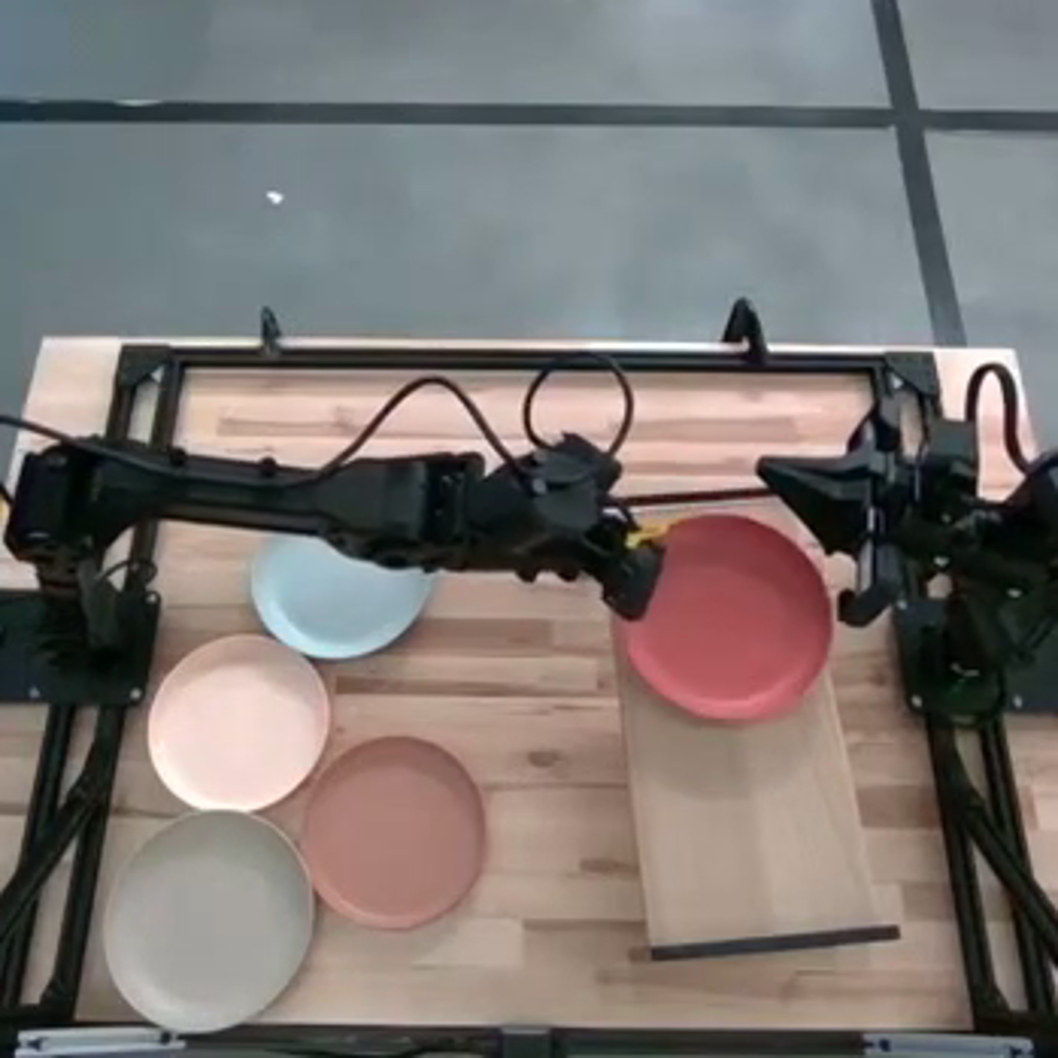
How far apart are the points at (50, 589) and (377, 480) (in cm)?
33.2
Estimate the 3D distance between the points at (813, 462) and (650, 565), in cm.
14.0
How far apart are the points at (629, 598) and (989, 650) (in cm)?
39.6
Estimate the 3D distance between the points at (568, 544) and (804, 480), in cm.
19.0
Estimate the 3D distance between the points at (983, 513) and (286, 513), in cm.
45.8
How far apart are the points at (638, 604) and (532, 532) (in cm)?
11.7
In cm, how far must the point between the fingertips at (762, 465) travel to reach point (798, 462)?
2.5
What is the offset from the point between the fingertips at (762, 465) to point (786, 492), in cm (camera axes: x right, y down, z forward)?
1.7, 1.9, -0.2
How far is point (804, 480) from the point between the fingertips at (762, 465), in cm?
3.1
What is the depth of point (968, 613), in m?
0.92
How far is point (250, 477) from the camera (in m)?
0.68
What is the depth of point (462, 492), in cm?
69.8
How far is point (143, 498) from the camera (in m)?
0.65
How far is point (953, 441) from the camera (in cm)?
61.8
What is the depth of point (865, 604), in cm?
62.0
